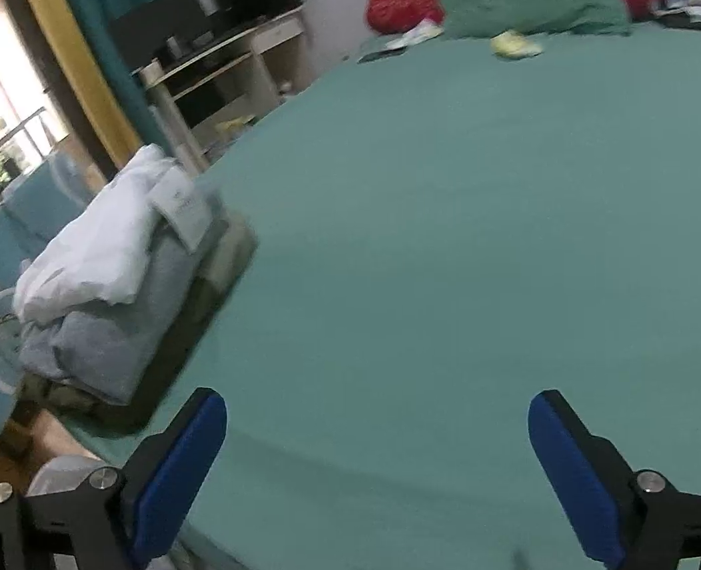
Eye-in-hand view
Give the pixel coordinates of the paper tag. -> (178, 209)
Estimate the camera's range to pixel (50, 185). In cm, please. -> 91
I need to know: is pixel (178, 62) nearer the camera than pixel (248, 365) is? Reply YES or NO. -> NO.
